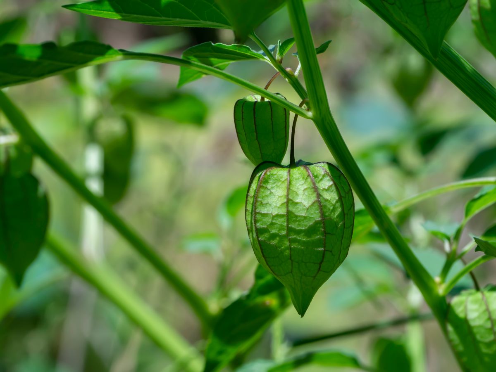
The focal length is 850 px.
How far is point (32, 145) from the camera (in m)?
0.262
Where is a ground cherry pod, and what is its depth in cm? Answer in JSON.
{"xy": [300, 224], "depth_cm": 17.6}
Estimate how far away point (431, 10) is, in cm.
16.1
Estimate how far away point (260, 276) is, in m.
0.219
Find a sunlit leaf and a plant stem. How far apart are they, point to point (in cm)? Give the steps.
Sunlit leaf: pixel (215, 58), depth ~ 19.4 cm
Plant stem: pixel (366, 328), depth ~ 25.8 cm
Difference in the image plane ~ 8.4 cm
Depth difference = 25.8 - 19.4 = 6.4 cm
Straight-line distance = sqrt(difference in the image plane**2 + depth difference**2) = sqrt(8.4**2 + 6.4**2) = 10.6 cm
